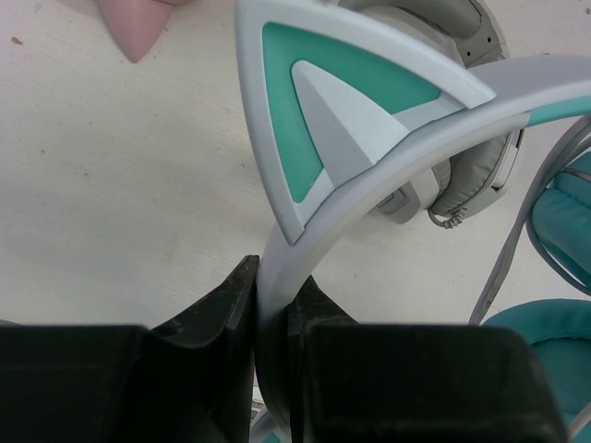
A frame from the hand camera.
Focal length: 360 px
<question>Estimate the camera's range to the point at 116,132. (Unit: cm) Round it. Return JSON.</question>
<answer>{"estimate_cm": 29}</answer>
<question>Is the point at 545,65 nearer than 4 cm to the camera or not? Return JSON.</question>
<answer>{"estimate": false}</answer>
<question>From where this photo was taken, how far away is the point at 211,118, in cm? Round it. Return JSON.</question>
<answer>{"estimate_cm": 30}</answer>
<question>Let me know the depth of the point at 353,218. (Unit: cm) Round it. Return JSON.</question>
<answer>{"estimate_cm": 8}</answer>
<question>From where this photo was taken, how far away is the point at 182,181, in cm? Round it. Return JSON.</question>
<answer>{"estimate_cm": 30}</answer>
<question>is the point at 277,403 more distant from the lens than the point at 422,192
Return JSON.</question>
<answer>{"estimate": false}</answer>
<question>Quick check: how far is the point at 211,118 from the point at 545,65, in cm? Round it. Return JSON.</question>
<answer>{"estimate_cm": 26}</answer>
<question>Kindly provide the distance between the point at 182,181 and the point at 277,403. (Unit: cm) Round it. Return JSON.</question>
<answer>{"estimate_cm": 23}</answer>
